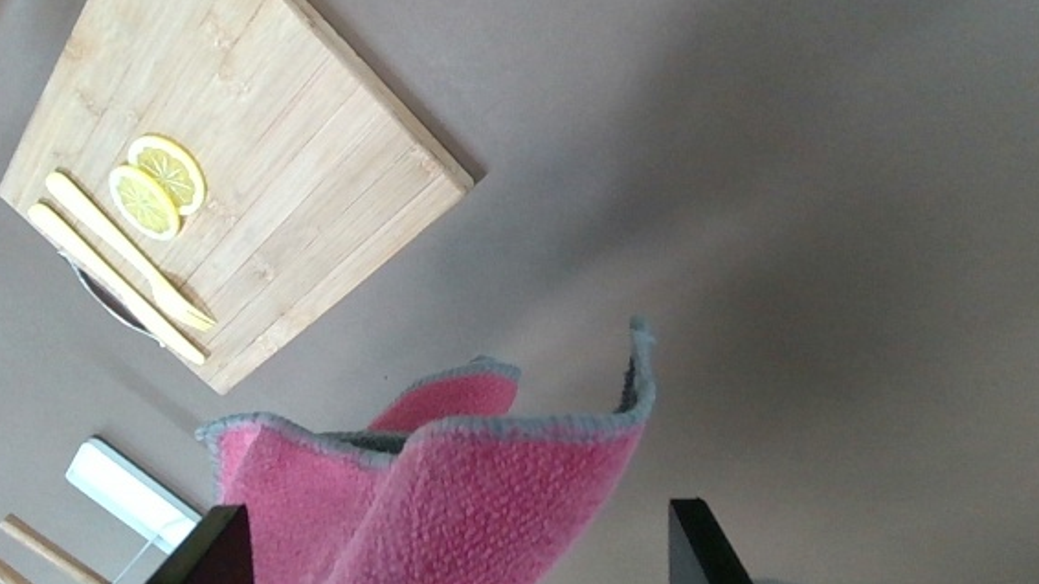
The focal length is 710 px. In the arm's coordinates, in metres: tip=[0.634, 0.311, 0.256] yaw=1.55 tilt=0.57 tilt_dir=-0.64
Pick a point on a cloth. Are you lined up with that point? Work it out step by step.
Cloth: pixel (413, 546)
Going straight down, the gripper lands at: (462, 511)
Error right in the image: about -0.008 m
Error up in the image: about -0.003 m
Image right, in the arm's axes = (cos(yaw), sin(yaw)) = (cos(1.55), sin(1.55)) = (0.021, 1.000)
Image up, in the arm's axes = (-sin(yaw), cos(yaw)) = (-1.000, 0.021)
Move = error right * image right + error up * image up = -0.008 * (0.021, 1.000) + (-0.003) * (-1.000, 0.021) = (0.003, -0.008) m
Goal = tip + move = (0.634, 0.311) + (0.003, -0.008) = (0.637, 0.303) m
Distance to move = sqrt(0.003^2 + (-0.008)^2) = 0.009 m
Lined up (within 0.02 m)? 0.009 < 0.02, so yes
